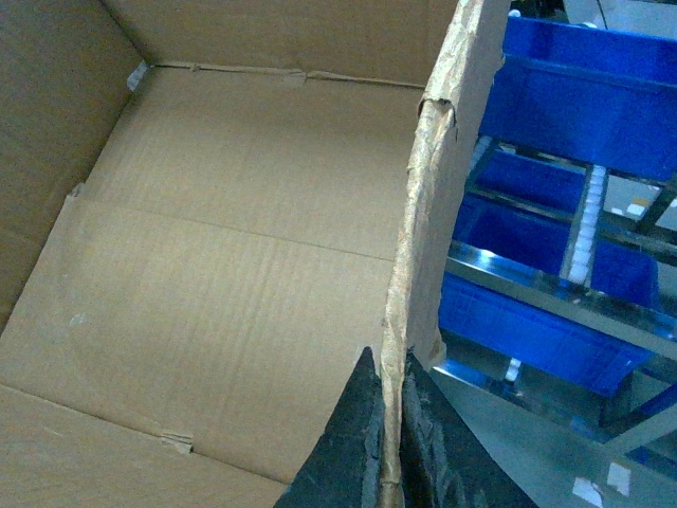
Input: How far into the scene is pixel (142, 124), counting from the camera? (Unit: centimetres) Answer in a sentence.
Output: In this image, the depth of pixel (142, 124) is roughly 36.2 cm.
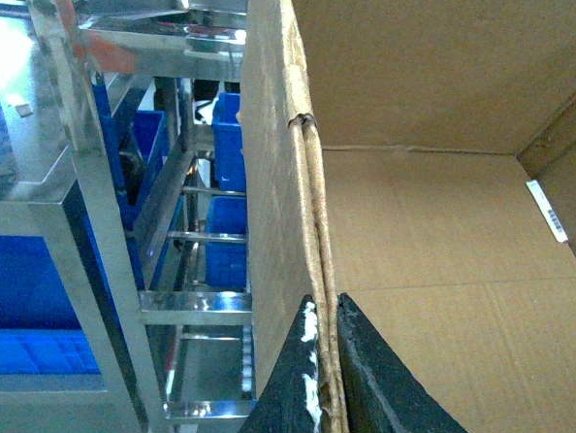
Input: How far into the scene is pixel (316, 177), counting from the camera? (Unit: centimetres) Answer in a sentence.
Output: In this image, the depth of pixel (316, 177) is roughly 10.1 cm.
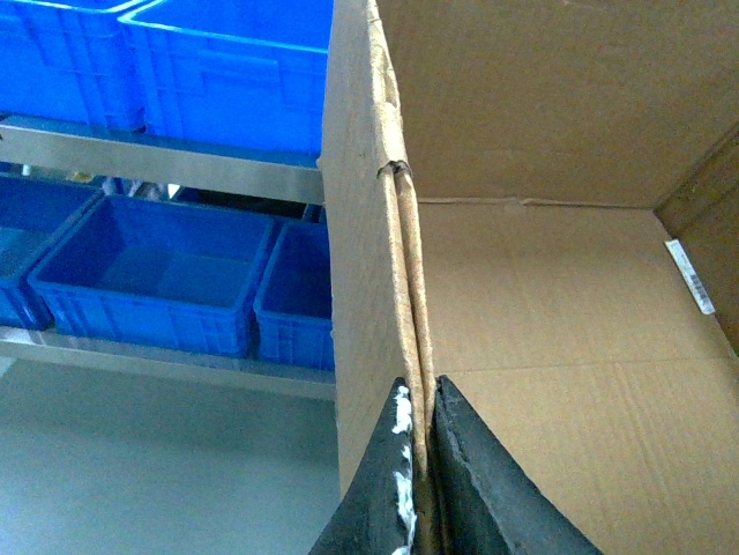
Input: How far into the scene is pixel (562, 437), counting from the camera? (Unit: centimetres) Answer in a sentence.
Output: In this image, the depth of pixel (562, 437) is roughly 28.9 cm.
